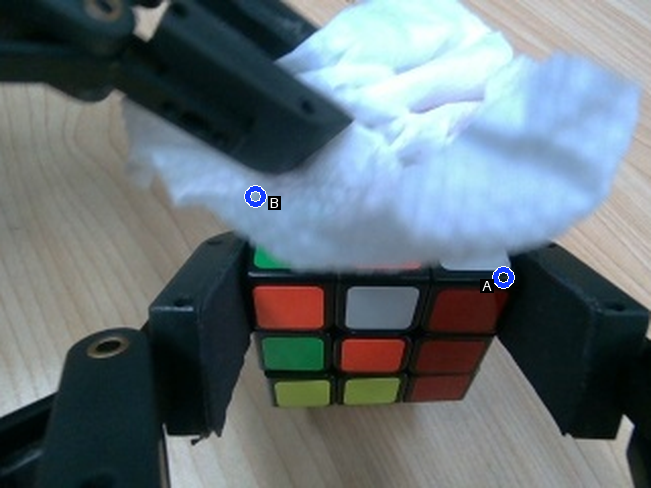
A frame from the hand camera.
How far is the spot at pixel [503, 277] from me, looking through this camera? Around 0.084 m.
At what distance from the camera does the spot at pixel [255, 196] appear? Around 0.090 m.
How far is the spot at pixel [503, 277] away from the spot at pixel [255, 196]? Around 0.051 m.
